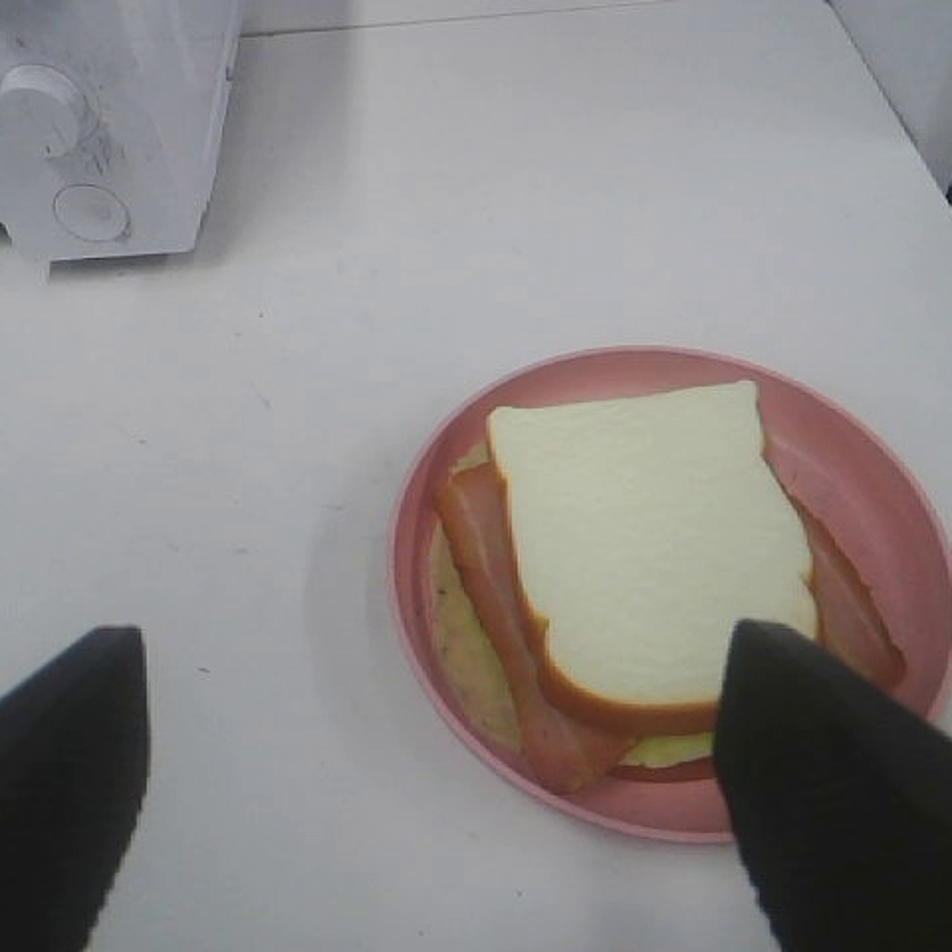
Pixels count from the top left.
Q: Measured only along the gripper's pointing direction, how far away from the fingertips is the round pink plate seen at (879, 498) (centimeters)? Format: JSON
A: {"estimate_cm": 25.3}
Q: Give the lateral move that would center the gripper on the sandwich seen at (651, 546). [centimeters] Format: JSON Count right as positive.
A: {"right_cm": 8.2}
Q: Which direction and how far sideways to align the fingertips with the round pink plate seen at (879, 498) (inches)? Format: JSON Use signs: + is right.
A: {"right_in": 7.1}
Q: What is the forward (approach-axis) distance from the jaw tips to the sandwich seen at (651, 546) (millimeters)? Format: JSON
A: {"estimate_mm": 210}
